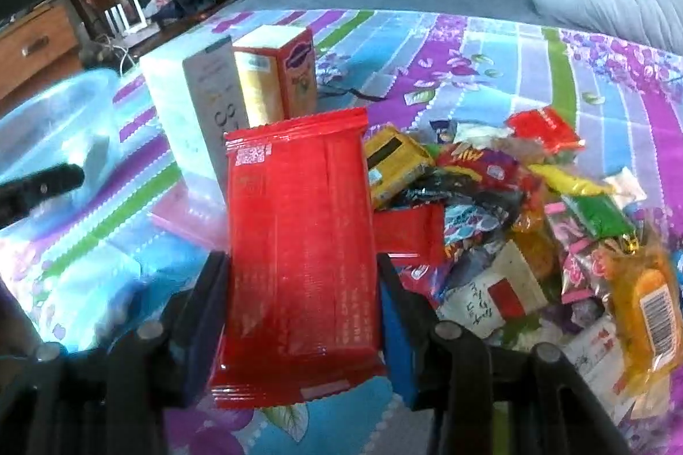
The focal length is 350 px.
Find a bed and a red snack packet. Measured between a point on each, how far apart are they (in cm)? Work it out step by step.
Bed: at (472, 54), depth ≈ 55.6 cm
Red snack packet: at (300, 256), depth ≈ 11.2 cm
Difference in the image plane ≈ 41.0 cm
Depth difference = 55.6 − 11.2 = 44.4 cm
Total distance = √(difference in the image plane² + depth difference²) = √(41.0² + 44.4²) = 60.4 cm
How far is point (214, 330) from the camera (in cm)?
9.2
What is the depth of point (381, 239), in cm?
29.1
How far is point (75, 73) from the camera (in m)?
1.180
